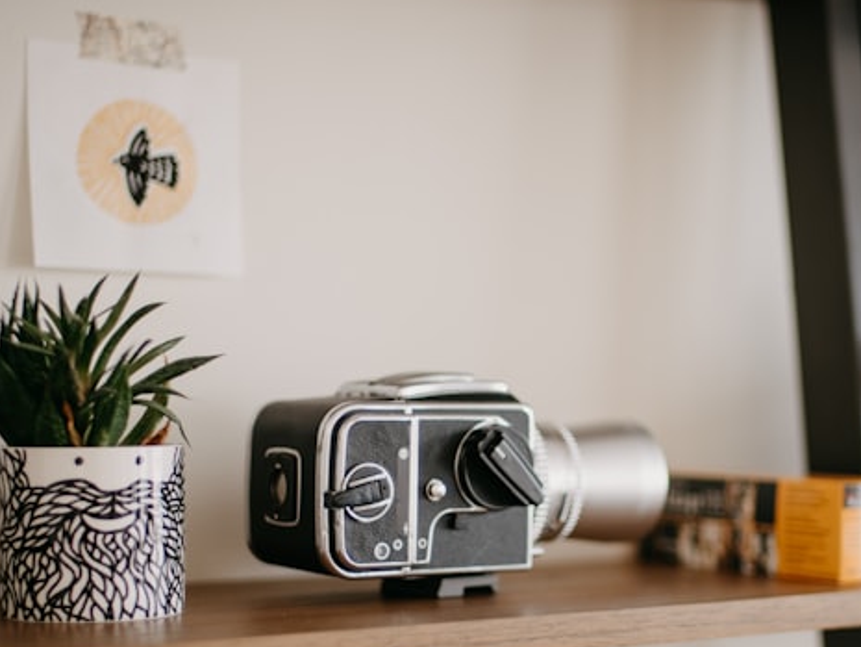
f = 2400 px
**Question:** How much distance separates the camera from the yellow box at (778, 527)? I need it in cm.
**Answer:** 116.9 centimetres

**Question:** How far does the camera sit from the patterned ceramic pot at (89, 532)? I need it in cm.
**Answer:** 99.8 centimetres

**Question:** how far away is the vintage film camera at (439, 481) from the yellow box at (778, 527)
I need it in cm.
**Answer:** 19.6 centimetres

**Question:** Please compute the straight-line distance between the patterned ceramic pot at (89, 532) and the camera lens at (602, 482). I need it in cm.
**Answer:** 27.2 centimetres

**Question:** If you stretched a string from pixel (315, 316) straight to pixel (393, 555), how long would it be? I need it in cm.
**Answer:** 20.0 centimetres

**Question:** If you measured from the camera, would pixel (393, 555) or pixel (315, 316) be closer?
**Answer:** pixel (393, 555)

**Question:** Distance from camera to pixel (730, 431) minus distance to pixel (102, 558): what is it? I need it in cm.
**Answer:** 33.7 centimetres

